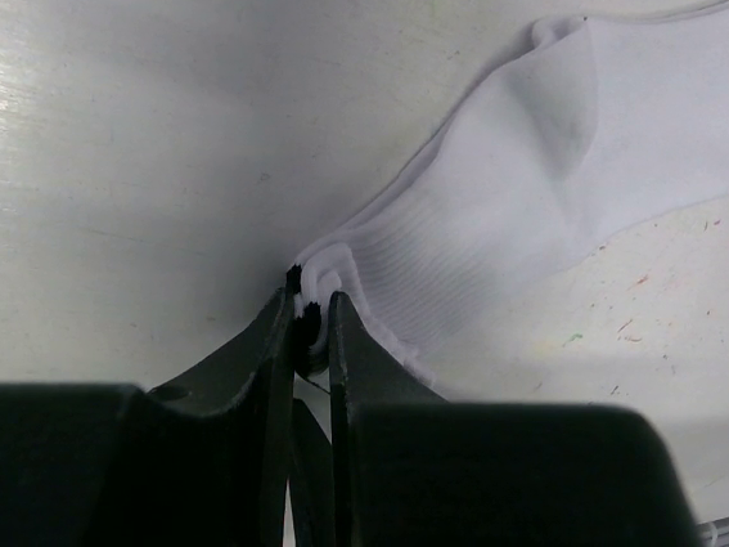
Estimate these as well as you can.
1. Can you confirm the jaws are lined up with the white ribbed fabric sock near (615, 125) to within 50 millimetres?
No.
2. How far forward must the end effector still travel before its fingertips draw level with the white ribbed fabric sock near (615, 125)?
57 millimetres.
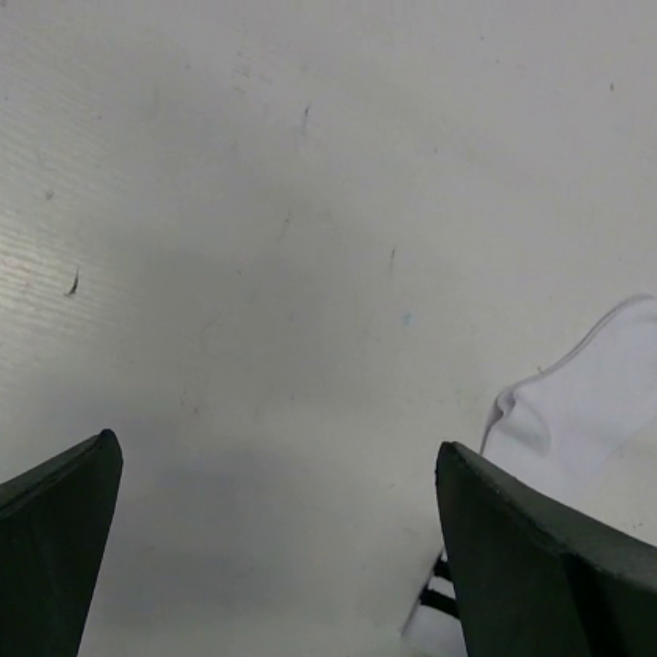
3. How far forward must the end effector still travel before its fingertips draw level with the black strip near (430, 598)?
48 millimetres.
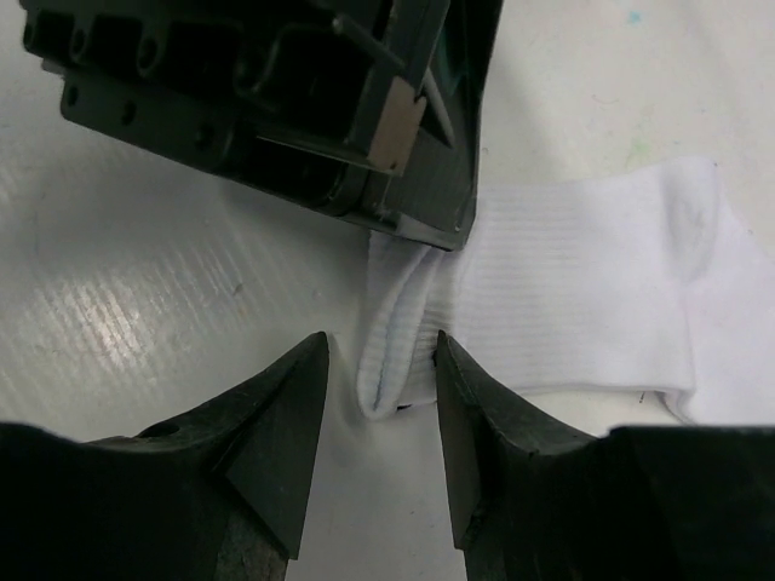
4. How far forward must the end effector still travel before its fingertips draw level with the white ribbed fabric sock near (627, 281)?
34 millimetres.
